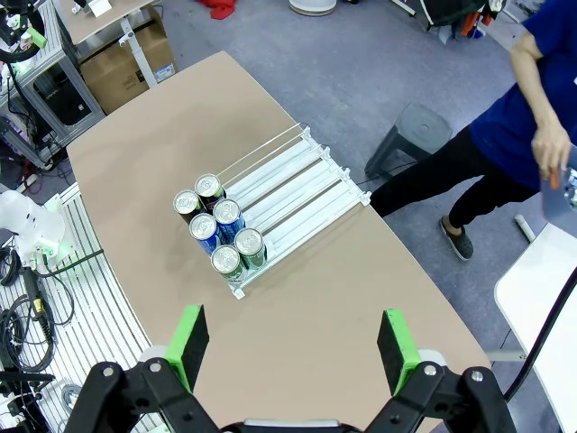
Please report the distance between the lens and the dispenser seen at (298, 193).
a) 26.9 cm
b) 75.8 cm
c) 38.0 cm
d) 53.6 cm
b)
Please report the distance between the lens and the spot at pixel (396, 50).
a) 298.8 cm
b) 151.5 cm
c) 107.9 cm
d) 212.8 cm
d)
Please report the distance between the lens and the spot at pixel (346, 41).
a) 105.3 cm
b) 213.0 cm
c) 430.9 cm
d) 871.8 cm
b)
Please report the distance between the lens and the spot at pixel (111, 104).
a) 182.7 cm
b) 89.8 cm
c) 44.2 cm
a)
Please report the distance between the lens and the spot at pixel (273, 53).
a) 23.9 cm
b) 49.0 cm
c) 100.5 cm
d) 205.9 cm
d)
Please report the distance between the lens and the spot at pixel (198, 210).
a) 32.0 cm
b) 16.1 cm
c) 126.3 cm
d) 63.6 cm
d)
